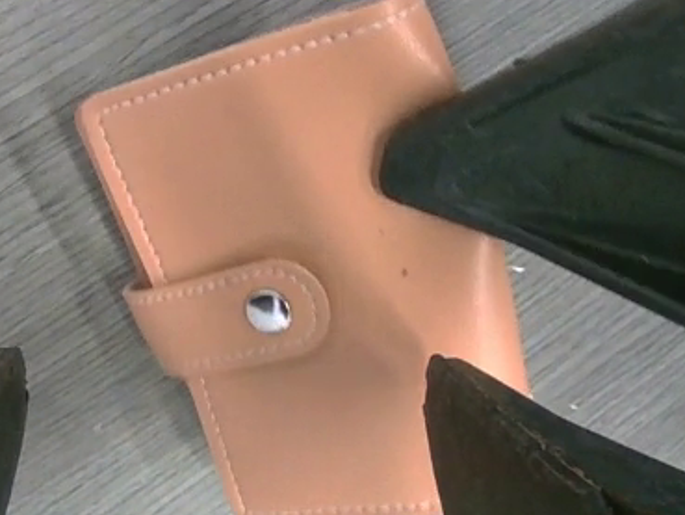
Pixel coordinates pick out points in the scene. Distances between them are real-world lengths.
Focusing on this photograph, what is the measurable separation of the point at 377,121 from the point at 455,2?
10.1 centimetres

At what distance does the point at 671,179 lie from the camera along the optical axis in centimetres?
13.1

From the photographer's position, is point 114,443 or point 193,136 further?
point 114,443

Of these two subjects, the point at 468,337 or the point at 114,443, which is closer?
the point at 468,337

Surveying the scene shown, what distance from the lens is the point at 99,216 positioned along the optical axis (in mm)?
194

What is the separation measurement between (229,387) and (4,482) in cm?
5.7

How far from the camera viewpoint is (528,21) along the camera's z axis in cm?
24.3

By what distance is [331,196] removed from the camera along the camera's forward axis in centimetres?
15.3

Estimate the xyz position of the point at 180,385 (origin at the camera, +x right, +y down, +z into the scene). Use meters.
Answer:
(-0.043, 0.034, 0.208)

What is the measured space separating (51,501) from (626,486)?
0.15 meters

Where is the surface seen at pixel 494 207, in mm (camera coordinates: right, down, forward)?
(26, -9, 145)

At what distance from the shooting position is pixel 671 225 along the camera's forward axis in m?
0.13

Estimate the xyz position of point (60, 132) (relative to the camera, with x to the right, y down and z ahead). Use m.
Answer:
(-0.069, -0.030, 0.188)

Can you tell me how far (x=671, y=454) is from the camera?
0.28 m

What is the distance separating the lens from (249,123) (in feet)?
0.49

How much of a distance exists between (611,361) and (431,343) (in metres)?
0.13

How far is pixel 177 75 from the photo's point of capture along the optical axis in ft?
0.50

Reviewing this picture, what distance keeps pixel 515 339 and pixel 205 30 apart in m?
0.11

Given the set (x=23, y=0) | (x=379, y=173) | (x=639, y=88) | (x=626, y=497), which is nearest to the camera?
(x=626, y=497)

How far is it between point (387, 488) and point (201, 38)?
4.64 inches

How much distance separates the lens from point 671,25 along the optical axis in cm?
12.1

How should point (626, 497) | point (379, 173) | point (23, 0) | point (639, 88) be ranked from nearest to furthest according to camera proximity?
1. point (626, 497)
2. point (639, 88)
3. point (379, 173)
4. point (23, 0)
